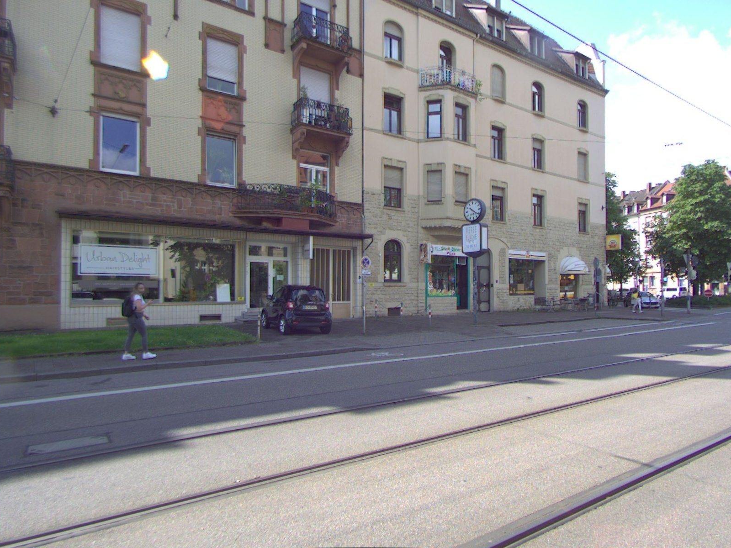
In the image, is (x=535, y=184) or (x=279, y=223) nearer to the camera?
(x=279, y=223)

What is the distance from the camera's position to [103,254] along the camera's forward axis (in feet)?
49.5

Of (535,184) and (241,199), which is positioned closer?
(241,199)

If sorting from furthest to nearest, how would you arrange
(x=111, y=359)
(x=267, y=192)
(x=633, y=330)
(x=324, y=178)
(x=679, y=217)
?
(x=679, y=217) > (x=324, y=178) > (x=267, y=192) > (x=633, y=330) > (x=111, y=359)

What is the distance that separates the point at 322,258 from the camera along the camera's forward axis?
20.0 m

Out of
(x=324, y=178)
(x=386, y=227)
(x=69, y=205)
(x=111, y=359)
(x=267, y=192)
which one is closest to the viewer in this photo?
(x=111, y=359)

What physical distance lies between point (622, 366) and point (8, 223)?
55.2ft

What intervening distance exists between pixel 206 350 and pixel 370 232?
1117 cm

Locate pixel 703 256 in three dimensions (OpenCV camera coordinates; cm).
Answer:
(3148, -152, 4159)

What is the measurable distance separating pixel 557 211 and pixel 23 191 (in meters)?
28.0

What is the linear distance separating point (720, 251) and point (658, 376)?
4486cm

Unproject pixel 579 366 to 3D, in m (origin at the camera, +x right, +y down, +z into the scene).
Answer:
(3.97, 1.66, 8.32)

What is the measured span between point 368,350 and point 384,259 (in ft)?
49.5

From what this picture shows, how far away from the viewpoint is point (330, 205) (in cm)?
1998

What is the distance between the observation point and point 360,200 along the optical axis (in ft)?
68.9

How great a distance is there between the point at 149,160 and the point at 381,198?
33.7 feet

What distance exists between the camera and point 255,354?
10.7m

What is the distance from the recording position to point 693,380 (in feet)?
23.1

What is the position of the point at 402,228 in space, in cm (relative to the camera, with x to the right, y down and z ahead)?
(185, -219, 2225)

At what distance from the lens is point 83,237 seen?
17.6 meters

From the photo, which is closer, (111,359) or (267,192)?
(111,359)

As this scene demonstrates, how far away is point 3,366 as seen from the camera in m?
8.34

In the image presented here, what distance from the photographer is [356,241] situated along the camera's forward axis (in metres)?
20.7
